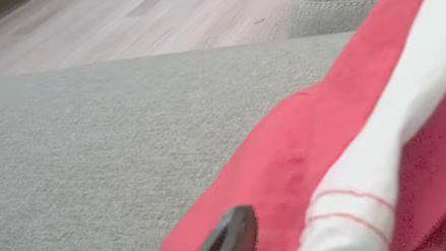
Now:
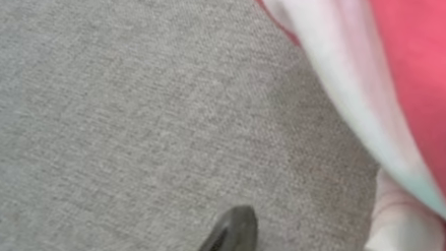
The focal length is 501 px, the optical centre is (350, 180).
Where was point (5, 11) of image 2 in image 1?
out of view
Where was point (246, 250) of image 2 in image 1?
on the gripper
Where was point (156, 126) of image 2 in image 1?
out of view
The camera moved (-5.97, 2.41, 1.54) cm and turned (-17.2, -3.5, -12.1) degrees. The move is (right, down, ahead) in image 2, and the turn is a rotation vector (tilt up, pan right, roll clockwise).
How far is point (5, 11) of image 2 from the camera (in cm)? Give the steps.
In image 1: out of view, so can't triangulate
Depth by eye ≈ 17.2 cm
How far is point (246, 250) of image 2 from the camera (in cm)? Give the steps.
In image 1: it moves with the camera, so can't triangulate
Depth by eye ≈ 9.8 cm
